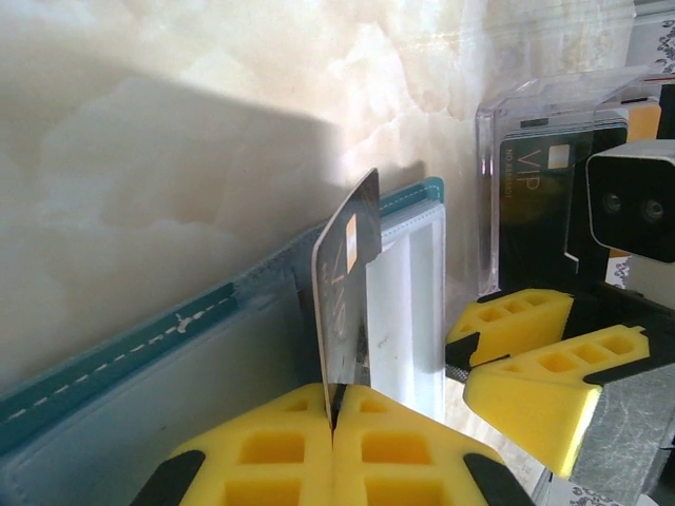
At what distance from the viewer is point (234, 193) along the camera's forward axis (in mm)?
92

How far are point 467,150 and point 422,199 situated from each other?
66 mm

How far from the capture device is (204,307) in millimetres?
80

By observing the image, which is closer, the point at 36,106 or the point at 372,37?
the point at 36,106

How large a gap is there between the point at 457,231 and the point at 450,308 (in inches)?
1.52

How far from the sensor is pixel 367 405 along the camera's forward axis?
0.266 feet

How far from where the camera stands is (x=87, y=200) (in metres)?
0.069

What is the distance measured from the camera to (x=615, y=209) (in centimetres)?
17.3

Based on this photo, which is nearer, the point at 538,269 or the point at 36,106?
the point at 36,106

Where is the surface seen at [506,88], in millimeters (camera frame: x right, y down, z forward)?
(95, -90, 221)

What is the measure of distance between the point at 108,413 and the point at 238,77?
69mm

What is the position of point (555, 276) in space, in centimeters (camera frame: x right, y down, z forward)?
(11.9, 1.1, 21.8)

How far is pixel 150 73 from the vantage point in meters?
0.073

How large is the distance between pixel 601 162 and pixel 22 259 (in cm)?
19.8

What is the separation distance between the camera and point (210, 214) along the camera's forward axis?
0.088 meters

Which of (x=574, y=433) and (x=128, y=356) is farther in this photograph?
(x=574, y=433)

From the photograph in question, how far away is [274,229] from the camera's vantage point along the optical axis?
104mm
